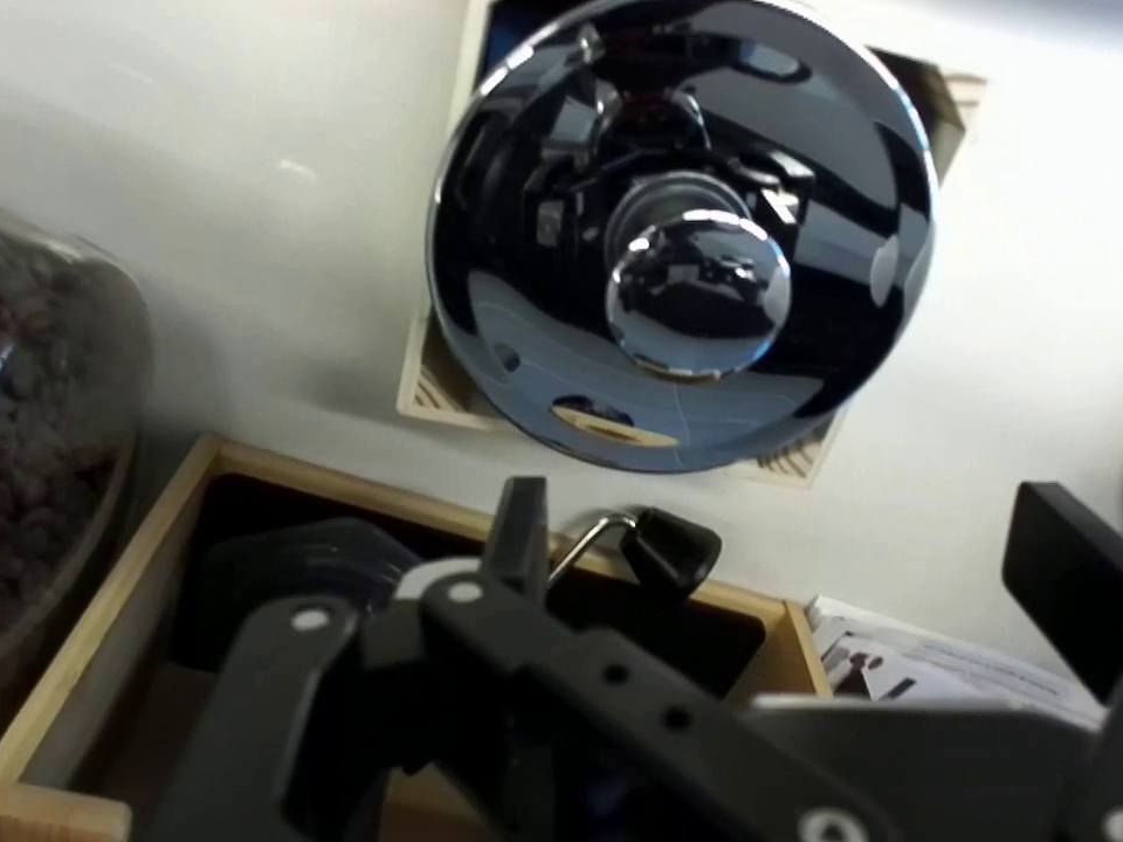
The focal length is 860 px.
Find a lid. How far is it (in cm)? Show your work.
Pixel: (682, 226)
Endpoints: (428, 235), (930, 235)
Apparent size = 930 - 428 = 502 px
Physical size: about 12.2 cm
Depth = focal length * physical size / apparent size = 860 * 12.2 / 502 = 20.9 cm
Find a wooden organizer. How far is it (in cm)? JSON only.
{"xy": [89, 746], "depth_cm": 24.9}
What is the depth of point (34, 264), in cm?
21.0
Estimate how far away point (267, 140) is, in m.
0.27
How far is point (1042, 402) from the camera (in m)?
0.33
